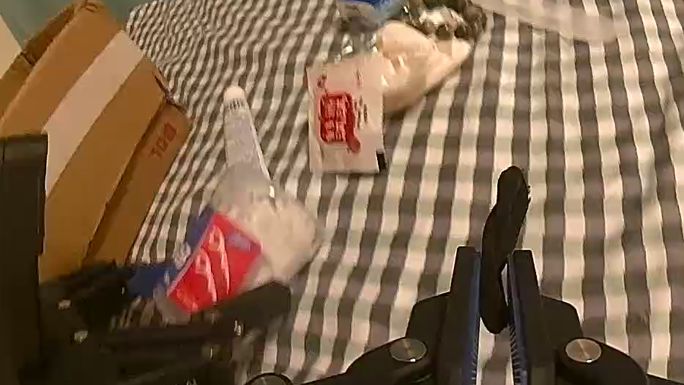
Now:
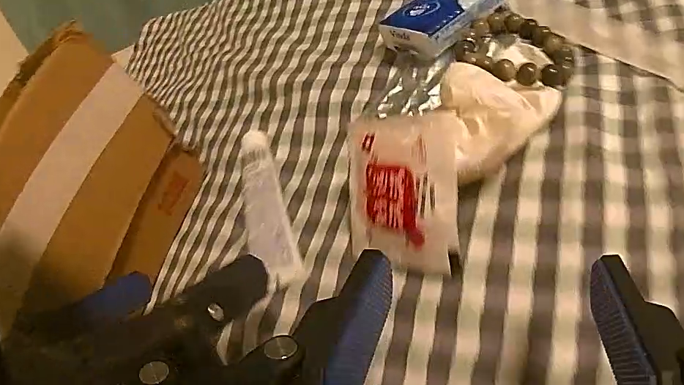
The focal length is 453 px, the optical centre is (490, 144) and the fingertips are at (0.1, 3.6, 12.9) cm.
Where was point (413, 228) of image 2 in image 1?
[352, 138]
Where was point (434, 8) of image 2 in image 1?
out of view
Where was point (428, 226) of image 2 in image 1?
[363, 136]
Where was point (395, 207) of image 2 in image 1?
[339, 124]
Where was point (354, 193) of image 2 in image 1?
[311, 121]
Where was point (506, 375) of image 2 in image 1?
[415, 244]
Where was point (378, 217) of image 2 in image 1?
[328, 134]
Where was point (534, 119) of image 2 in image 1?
[448, 63]
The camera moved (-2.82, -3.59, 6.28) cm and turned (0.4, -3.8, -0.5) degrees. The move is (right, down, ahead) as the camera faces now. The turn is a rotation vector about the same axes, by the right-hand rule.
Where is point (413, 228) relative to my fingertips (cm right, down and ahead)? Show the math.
Match in image 1: (352, 138)
Lens distortion: small
With the camera's turn undone = (352, 138) rotated by (-0.4, 3.8, 0.5) degrees = (384, 140)
Shift in y = 140 - 228 = -88 px
Pixels from centre = 140 - 144 = -4 px
Depth = (focal length * move down - pixels from centre * move ahead) / shift = (453 * (-3.59) - (-4) * 6.28) / (-88) = (-1626.27 - (-25.12)) / (-88) = -1601.15 / (-88) = 18.2 cm
Right of the camera ≈ -3.2 cm
Down from the camera ≈ 3.5 cm
From the fingertips = (right, down, depth) - fingertips = (-3.2, 3.5, 18.2) - (0.1, 3.6, 12.9) = (-3.3, -0.1, 5.3) cm
Between the fingers? no
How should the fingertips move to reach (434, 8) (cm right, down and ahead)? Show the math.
Match in image 1: out of view, so can't triangulate
Estimated depth ≈ 26.8 cm
Right of the camera ≈ -3.4 cm
Down from the camera ≈ -8.3 cm
From the fingertips = (right, down, depth) - fingertips = (-3.4, -8.3, 26.8) - (0.1, 3.6, 12.9) = (-3.5, -11.9, 13.9) cm
Between the fingers? no
